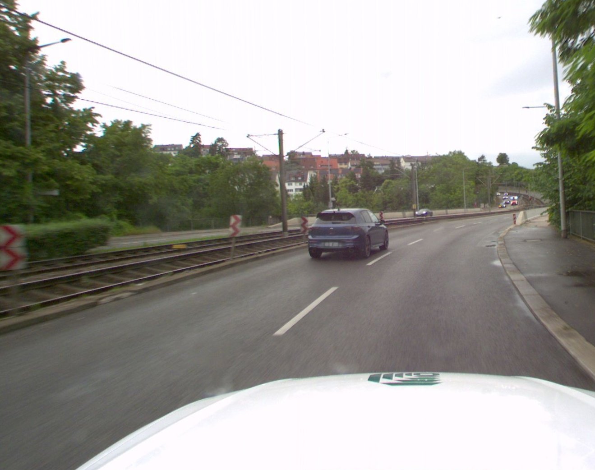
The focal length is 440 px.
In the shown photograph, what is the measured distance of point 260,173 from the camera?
47.9 m

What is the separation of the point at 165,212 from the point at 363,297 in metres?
34.5

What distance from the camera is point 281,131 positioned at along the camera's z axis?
2381 centimetres

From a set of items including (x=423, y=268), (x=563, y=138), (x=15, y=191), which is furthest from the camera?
(x=15, y=191)

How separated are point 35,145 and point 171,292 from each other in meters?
25.3

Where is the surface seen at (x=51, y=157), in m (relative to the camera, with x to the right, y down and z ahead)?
(-15.06, -5.06, 32.24)

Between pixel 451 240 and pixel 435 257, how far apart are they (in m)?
6.08

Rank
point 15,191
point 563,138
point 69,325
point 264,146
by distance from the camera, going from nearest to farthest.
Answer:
point 69,325
point 563,138
point 264,146
point 15,191

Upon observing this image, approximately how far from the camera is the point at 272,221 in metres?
48.9

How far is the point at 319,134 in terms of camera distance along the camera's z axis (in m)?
22.8

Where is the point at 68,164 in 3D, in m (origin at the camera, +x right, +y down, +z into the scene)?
(-13.55, -4.42, 30.93)

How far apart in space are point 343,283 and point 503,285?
3079mm

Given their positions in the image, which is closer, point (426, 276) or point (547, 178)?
point (426, 276)

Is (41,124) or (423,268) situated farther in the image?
(41,124)

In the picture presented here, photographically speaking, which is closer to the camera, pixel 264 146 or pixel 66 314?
pixel 66 314

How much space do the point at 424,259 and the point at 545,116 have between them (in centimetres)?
899

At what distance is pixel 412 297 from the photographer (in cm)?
707

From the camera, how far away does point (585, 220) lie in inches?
496

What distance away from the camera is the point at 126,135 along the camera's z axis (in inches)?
1603

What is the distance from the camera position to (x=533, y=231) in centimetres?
1843

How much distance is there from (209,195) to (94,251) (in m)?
34.6

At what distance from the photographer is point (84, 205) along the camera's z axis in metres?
36.5

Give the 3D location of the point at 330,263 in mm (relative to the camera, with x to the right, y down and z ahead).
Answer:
(991, 723, 11703)
